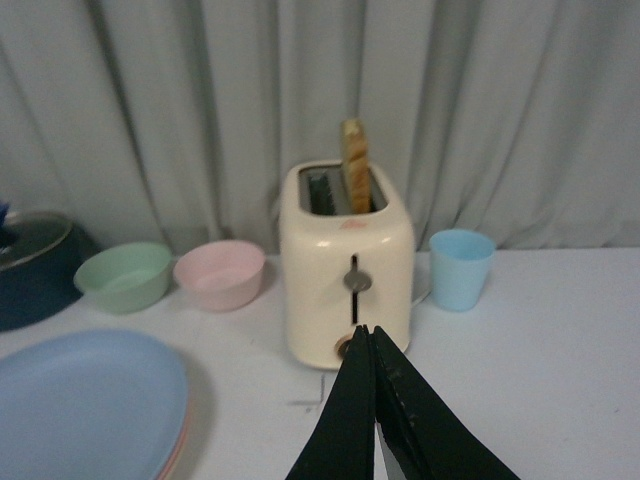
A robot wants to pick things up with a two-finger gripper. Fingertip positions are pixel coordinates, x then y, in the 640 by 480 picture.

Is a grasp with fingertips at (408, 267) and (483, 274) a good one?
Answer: No

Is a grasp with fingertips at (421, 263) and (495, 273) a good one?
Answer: Yes

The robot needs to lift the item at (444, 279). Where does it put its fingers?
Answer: [[421, 258], [495, 272]]

